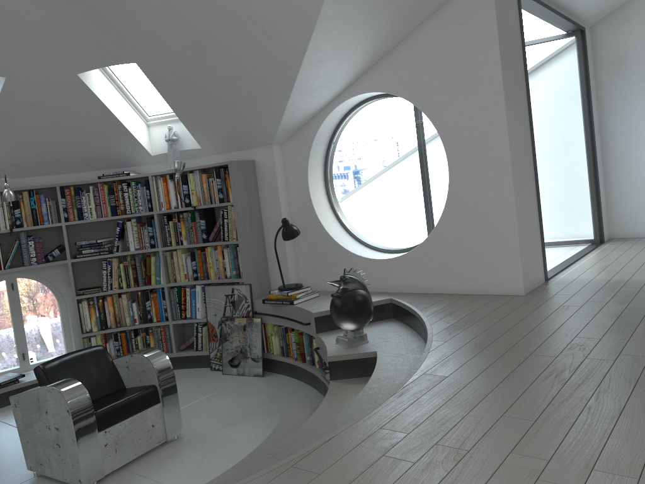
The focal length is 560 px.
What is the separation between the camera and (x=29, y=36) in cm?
441

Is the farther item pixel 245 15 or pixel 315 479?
pixel 245 15

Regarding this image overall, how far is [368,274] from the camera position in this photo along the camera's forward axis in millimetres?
5092

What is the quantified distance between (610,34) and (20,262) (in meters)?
6.85

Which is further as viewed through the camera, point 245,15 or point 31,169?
point 31,169

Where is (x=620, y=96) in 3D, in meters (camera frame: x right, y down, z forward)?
(3.38, -1.46, 6.33)

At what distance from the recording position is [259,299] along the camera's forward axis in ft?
17.7

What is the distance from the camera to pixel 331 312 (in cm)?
406

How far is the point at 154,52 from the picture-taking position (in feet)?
14.8

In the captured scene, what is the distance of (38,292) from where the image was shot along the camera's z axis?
29447 mm

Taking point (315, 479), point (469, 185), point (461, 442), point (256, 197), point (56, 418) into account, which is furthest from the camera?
point (256, 197)

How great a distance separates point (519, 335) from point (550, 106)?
26.0 metres

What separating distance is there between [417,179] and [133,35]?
21.1 metres

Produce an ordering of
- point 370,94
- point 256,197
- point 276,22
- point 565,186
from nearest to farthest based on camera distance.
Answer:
point 276,22, point 370,94, point 256,197, point 565,186

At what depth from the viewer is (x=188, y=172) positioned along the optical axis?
5647 millimetres

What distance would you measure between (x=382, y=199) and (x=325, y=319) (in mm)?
20917

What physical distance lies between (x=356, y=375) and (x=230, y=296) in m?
1.99

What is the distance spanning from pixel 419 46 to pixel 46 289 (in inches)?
1180

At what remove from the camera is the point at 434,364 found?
2.92 meters

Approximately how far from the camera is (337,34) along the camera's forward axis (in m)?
4.03

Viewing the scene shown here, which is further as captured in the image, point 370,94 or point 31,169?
point 31,169

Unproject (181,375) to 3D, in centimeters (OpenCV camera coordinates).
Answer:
(-141, 151, 560)

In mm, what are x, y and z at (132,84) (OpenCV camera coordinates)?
(-6342, -4710, 18646)
